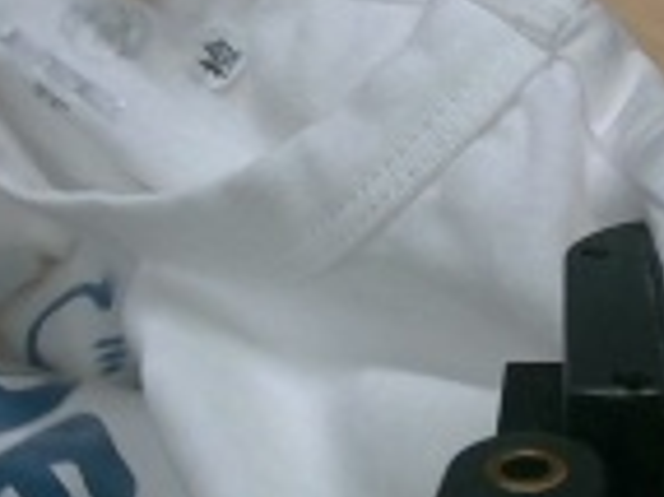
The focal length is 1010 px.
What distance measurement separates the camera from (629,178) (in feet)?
0.346

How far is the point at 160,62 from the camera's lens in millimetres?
155

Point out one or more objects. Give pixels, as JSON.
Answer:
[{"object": "T-shirt", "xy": [304, 220]}]

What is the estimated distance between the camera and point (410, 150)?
12.2 cm

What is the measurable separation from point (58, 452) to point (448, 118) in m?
0.163

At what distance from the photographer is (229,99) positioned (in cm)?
15.1

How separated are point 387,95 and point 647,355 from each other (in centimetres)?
5.7

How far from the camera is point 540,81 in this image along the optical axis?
0.373 ft

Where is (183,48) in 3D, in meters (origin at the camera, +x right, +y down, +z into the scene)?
(-0.020, -0.028, 0.152)

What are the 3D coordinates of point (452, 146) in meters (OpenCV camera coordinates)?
(0.014, -0.012, 0.119)

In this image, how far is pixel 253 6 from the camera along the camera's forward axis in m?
0.145

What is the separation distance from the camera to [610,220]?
4.16 inches

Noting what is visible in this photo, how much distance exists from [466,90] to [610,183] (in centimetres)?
2.2

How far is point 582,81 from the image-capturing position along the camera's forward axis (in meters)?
0.112
